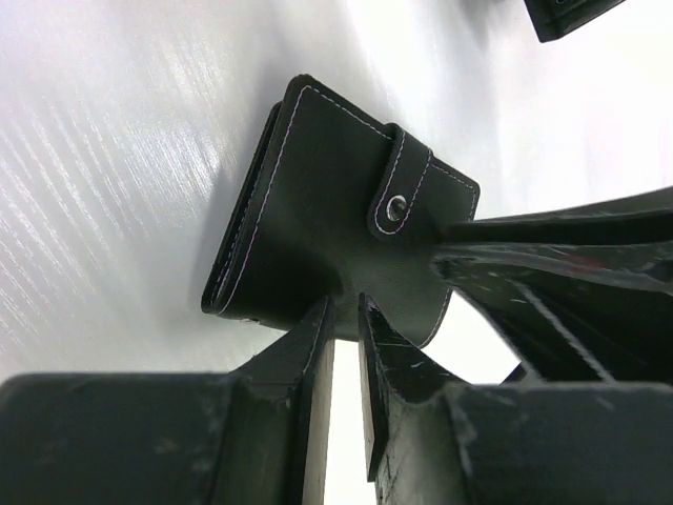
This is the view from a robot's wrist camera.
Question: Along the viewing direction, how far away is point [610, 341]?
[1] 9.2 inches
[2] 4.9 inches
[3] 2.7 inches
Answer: [2]

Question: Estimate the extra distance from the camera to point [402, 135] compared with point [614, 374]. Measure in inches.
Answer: 0.9 inches

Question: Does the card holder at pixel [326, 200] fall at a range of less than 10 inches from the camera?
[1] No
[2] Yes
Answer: [2]

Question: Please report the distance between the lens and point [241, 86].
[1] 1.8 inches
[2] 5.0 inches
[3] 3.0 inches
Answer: [2]

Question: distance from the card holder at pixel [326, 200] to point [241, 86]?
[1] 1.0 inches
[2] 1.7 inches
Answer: [2]

